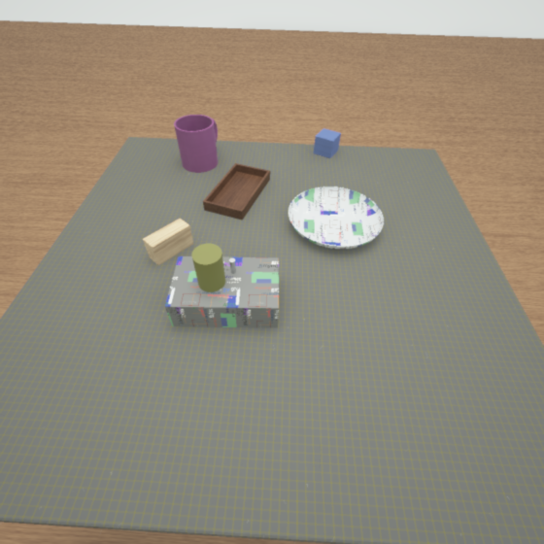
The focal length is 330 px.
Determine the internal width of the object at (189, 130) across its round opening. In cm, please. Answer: 8
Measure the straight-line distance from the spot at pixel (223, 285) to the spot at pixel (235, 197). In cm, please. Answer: 29
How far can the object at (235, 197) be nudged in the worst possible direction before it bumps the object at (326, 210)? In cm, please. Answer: 8
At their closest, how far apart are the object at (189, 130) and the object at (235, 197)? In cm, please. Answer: 5
